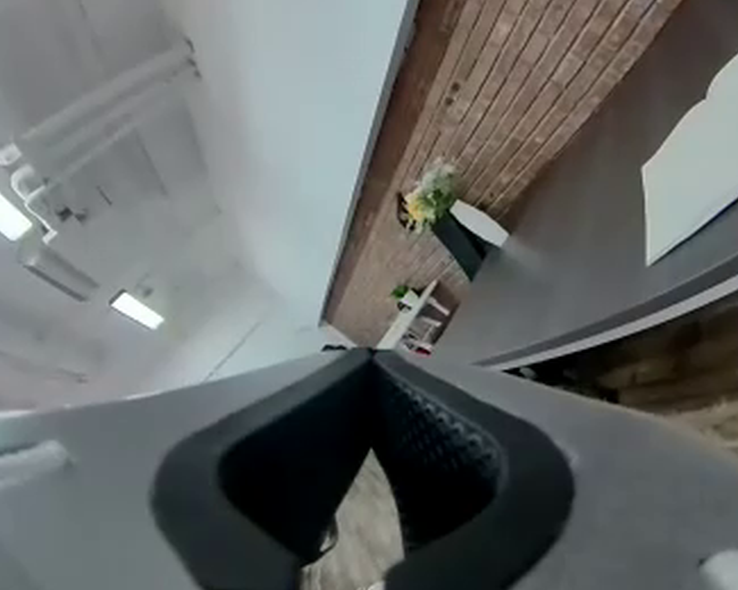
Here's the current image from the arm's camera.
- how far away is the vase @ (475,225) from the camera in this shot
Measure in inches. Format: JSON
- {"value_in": 43.4}
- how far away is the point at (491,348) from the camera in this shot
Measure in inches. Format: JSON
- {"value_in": 26.6}
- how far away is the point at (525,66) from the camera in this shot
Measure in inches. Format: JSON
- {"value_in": 32.7}
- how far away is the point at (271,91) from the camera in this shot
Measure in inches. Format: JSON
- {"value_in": 56.6}
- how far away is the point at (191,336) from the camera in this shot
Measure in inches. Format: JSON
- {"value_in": 176.8}
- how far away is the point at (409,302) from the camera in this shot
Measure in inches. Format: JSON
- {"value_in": 89.2}
